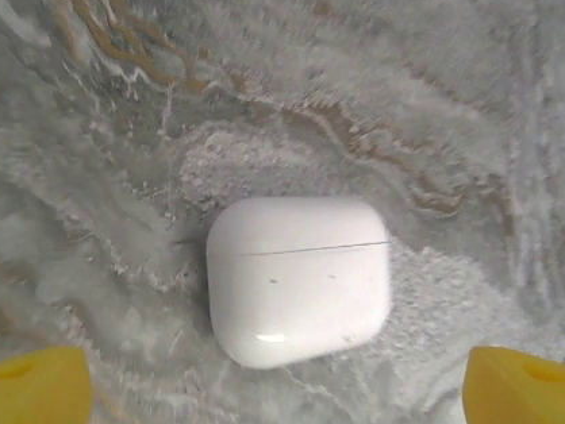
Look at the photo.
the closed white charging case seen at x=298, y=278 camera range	13.9 centimetres
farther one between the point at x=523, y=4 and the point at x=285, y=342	the point at x=523, y=4
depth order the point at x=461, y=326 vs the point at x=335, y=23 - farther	the point at x=461, y=326
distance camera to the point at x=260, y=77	16.3 centimetres
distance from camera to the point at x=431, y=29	22.0 centimetres
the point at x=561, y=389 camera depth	7.7 centimetres
